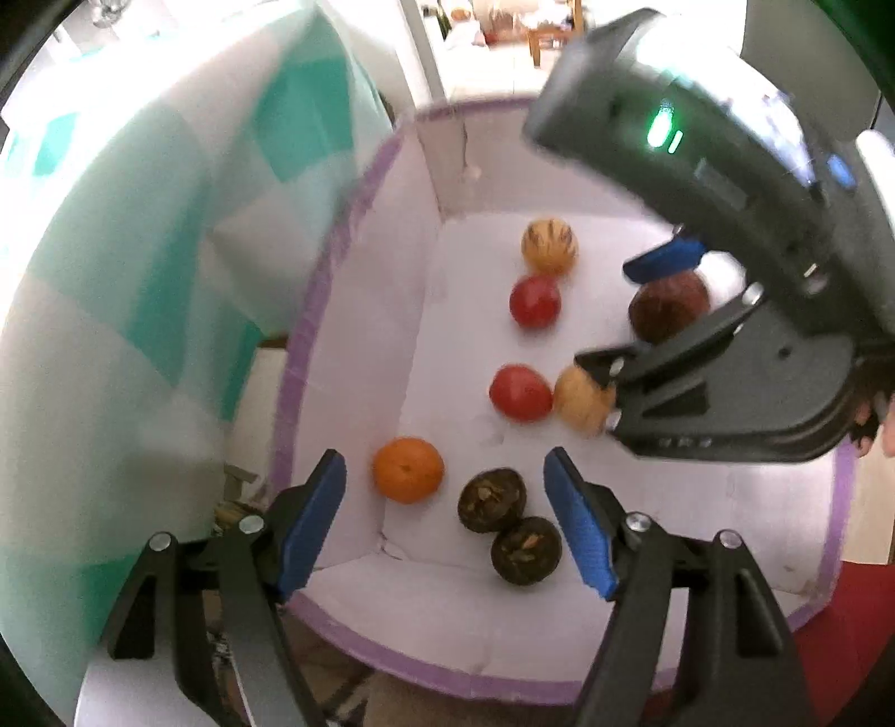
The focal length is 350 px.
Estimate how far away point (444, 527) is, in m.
0.196
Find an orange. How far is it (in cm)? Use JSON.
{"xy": [408, 469], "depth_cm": 18.5}
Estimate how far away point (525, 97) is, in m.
0.175
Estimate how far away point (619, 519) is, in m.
0.075
